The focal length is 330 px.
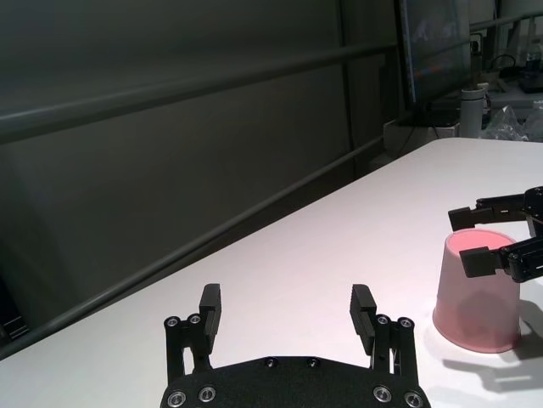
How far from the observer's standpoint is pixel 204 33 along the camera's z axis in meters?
0.940

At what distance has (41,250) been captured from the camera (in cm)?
72.8

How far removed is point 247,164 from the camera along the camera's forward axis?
1122mm

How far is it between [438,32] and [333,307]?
3.833ft

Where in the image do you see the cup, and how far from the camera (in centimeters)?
(477,290), 25.3 centimeters

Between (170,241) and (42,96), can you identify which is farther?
(170,241)

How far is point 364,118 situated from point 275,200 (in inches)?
33.51

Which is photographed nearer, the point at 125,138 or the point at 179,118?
the point at 125,138

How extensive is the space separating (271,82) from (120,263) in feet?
2.453

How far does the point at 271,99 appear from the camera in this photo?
115.1 centimetres

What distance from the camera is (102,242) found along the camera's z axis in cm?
81.7

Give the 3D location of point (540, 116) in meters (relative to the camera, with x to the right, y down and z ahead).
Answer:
(0.772, -0.249, 0.937)

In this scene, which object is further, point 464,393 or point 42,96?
point 42,96

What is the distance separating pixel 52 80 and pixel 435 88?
1138 millimetres

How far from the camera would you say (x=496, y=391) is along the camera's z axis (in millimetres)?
239

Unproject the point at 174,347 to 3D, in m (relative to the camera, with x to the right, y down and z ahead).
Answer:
(-0.037, 0.057, 0.131)

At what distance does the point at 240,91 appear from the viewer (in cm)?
104.8

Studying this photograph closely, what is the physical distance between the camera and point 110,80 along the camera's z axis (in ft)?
2.546
